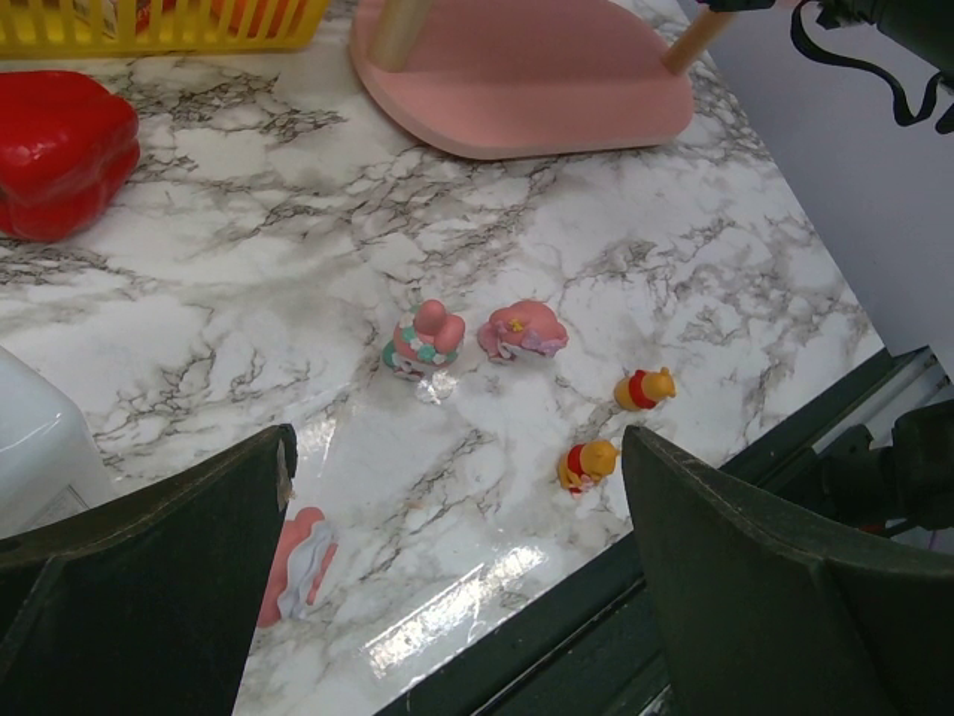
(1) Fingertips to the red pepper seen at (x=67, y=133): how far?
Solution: 27.8 cm
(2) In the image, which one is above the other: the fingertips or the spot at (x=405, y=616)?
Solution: The fingertips
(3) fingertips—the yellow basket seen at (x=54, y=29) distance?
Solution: 37.8 cm
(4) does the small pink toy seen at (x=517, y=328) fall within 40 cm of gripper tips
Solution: Yes
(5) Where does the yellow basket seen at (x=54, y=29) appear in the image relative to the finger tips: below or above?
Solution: Above
